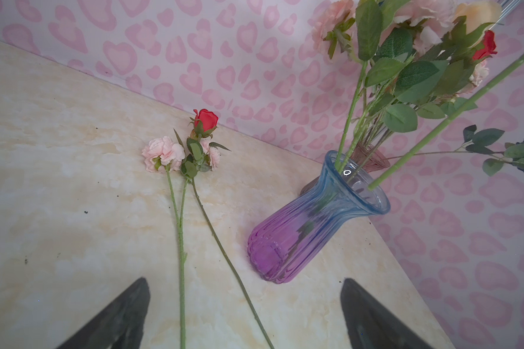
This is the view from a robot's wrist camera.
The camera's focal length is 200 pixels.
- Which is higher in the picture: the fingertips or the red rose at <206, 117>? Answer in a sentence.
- In the picture, the red rose at <206, 117> appears higher than the fingertips.
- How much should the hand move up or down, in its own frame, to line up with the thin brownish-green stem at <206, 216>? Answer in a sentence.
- The up/down move of the end effector in its own frame that lines it up with the thin brownish-green stem at <206, 216> is 0.143 m down.
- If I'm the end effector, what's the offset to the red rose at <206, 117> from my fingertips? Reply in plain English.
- 0.076 m to the left, 0.001 m up and 0.389 m forward in the gripper frame.
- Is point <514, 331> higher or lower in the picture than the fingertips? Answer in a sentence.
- In the picture, point <514, 331> appears lower than the fingertips.
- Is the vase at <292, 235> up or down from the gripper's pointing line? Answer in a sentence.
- In the gripper's frame, the vertical direction toward the vase at <292, 235> is down.
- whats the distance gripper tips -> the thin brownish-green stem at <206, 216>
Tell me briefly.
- Something like 0.288 m.
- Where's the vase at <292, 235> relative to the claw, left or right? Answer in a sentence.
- For the vase at <292, 235>, it's right.
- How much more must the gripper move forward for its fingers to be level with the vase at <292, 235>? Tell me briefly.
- Approx. 0.171 m.
